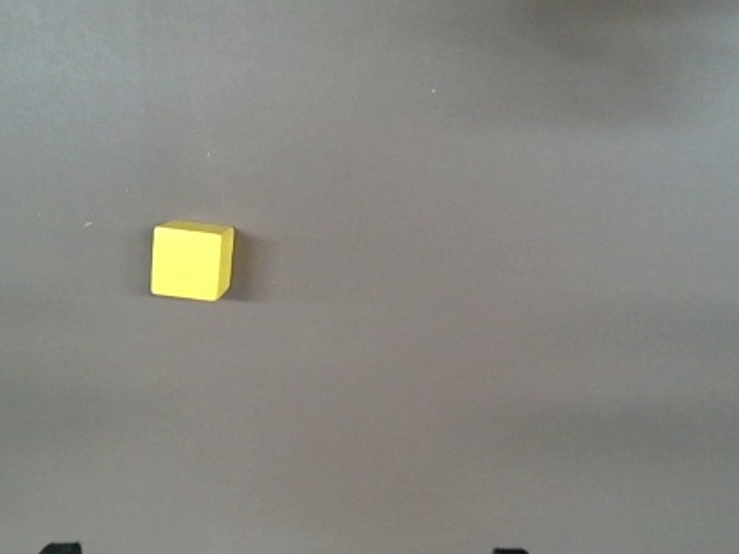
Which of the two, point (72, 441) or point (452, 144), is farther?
point (72, 441)

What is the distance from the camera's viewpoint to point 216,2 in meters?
0.506

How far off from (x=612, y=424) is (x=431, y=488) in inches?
6.15

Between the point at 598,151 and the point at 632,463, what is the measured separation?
25.4 cm

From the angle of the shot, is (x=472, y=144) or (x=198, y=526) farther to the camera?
(x=198, y=526)

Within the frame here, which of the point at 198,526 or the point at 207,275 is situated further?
the point at 198,526

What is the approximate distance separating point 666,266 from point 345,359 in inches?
10.12

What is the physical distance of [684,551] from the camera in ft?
1.912

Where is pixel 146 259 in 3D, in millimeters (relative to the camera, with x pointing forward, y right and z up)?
(542, -177, 14)

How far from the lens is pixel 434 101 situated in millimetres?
517

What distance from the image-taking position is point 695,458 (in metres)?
0.567

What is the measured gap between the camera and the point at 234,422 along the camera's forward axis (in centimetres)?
56.7

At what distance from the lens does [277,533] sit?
58.6 centimetres

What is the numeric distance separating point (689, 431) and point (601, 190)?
21.0 cm

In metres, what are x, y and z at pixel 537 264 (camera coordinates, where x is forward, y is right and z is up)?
(0.539, 0.128, 0.009)

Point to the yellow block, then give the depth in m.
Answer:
(192,260), 0.491 m

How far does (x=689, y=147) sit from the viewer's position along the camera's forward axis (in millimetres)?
521

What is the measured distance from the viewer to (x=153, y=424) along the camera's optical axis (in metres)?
0.569
